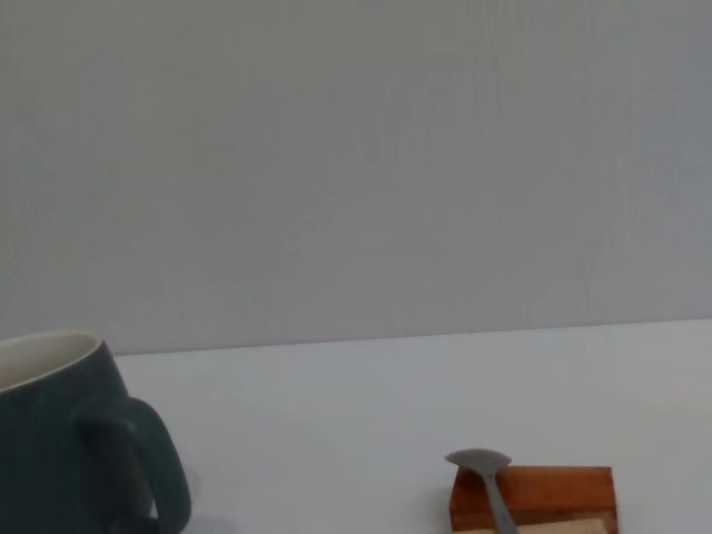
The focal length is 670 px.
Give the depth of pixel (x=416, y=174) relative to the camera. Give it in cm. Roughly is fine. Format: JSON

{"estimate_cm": 48}

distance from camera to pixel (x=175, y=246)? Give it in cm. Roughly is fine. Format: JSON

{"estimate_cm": 52}

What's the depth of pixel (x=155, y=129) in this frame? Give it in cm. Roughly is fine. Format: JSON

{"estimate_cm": 49}

